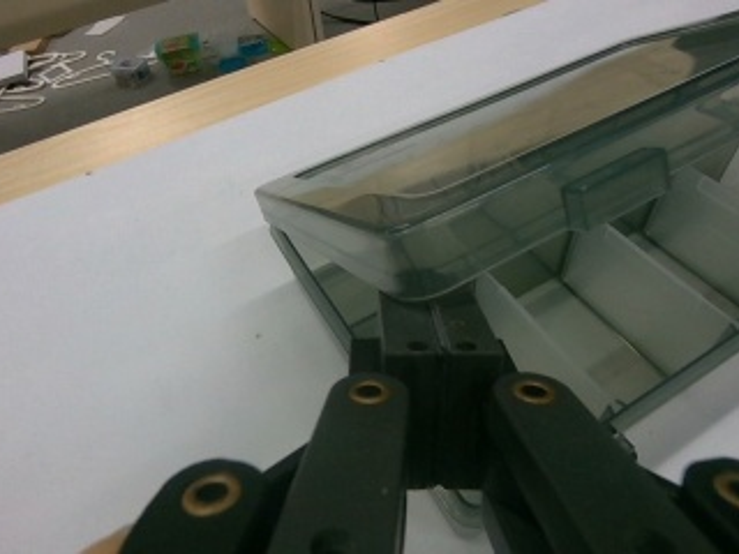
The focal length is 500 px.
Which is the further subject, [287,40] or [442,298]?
[287,40]

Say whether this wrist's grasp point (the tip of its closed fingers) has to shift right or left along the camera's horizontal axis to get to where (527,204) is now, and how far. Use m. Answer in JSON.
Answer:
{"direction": "right", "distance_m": 0.020}

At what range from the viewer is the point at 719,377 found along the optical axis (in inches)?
6.94

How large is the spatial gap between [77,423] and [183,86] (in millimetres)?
1755

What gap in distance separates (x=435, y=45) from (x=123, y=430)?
314mm

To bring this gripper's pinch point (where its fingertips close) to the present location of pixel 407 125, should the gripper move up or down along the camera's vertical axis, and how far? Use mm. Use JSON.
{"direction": "up", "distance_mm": 97}

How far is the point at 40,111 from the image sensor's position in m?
1.672

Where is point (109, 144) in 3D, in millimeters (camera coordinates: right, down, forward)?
(-180, -92, 348)

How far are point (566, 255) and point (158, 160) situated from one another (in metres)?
0.232

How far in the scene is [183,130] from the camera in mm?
352

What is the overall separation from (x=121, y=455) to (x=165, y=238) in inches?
4.35

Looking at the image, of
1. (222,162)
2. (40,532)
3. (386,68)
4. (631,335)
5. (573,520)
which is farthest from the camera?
(386,68)

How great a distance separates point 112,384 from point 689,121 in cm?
21.0

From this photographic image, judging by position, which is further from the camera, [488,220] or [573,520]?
[488,220]

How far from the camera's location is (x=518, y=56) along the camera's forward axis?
33.9cm

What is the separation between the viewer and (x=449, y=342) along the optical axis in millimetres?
80

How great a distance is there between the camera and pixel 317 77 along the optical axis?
1.255ft

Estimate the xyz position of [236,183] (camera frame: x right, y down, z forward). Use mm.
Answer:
(-72, -51, 273)

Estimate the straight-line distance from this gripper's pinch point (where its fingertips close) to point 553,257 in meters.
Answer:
0.109

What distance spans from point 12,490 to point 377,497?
0.178m

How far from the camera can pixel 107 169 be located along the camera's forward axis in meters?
0.293

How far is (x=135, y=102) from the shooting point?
1.668 meters

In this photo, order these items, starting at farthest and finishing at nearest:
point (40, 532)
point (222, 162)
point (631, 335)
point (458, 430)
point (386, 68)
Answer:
point (386, 68), point (222, 162), point (631, 335), point (40, 532), point (458, 430)

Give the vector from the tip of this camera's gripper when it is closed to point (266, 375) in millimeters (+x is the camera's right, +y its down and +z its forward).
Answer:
(-51, 30, 81)

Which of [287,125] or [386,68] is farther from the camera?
[386,68]

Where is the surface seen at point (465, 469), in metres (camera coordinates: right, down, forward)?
(0.015, 0.031, 0.080)

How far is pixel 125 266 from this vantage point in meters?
0.240
